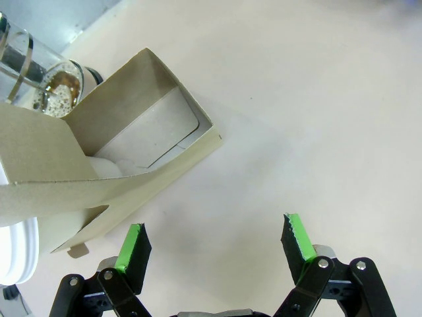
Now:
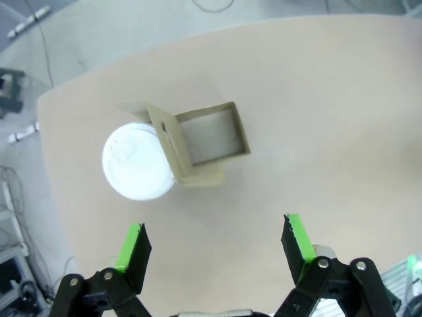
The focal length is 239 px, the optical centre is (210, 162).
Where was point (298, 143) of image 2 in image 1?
[308, 94]
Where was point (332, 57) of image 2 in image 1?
out of view
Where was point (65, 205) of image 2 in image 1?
[32, 297]
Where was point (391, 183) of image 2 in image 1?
out of view
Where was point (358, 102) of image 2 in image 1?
[360, 10]
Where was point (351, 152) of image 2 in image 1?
[390, 79]
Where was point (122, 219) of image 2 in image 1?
hidden
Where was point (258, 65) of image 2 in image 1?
[198, 16]
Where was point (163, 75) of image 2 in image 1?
hidden
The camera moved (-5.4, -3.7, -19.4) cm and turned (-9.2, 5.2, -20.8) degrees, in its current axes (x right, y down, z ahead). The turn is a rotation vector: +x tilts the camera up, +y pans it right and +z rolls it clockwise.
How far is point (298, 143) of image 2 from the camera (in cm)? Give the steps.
Same point in image 1: (308, 94)
Lens distortion: too large to triangulate
Estimated depth: about 42.9 cm
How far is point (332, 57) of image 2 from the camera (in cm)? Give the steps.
Same point in image 1: out of view, so can't triangulate
Estimated depth: about 41.5 cm
